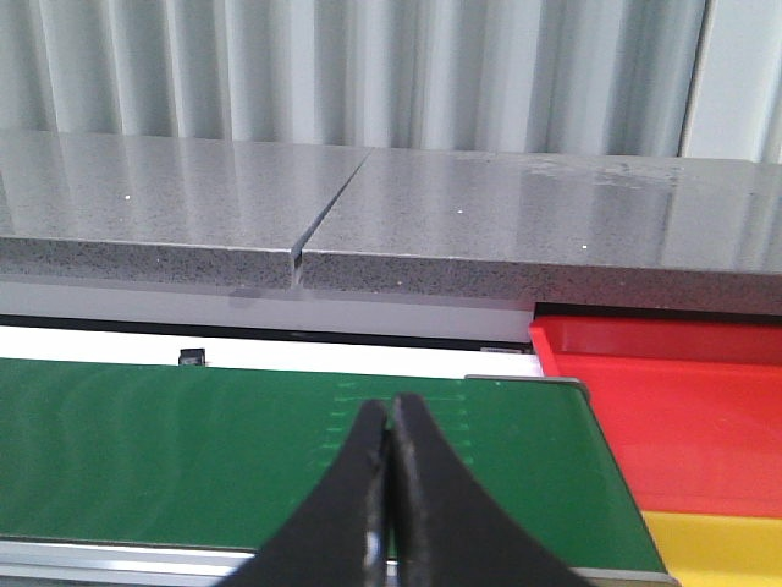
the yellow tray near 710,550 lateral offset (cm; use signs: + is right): +17
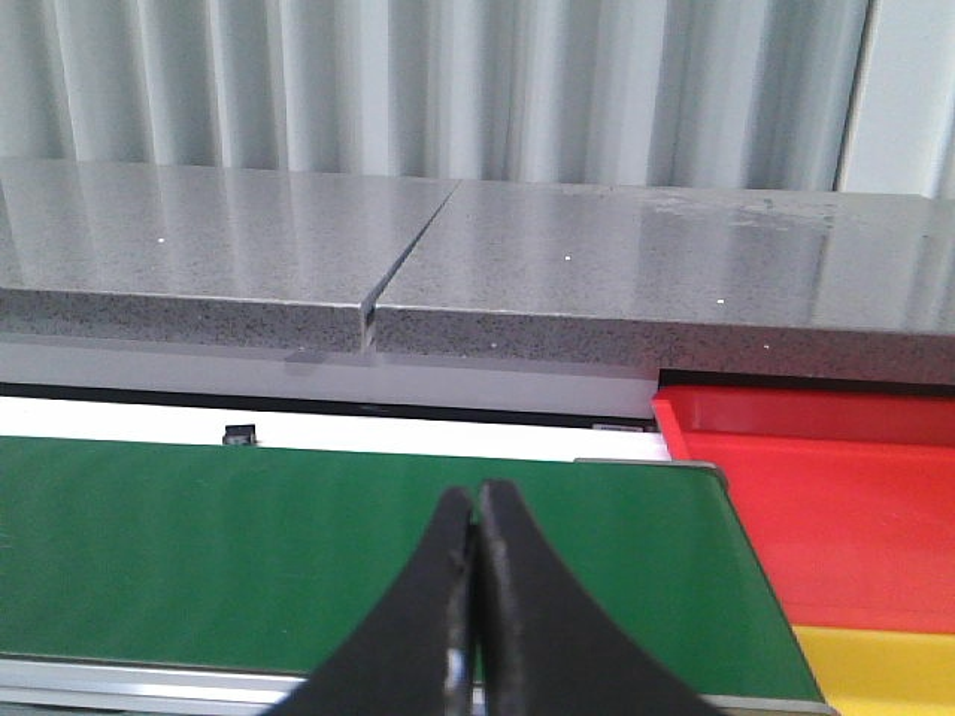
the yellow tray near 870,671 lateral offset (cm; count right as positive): +17
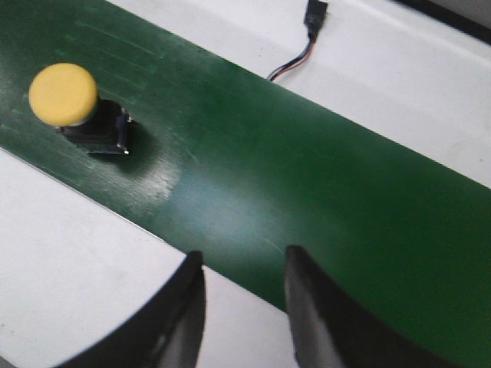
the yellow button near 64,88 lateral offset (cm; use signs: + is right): -10
